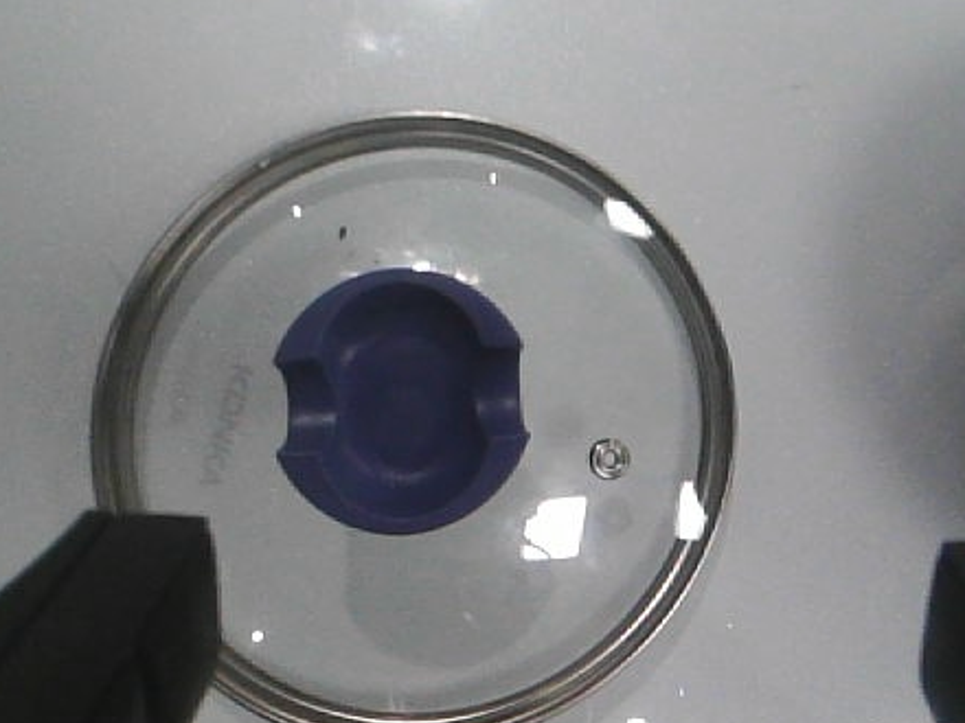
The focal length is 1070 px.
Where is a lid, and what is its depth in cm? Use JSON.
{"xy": [417, 356], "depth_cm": 25.5}
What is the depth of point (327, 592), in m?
0.295
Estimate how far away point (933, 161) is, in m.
0.320
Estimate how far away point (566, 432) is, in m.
0.304
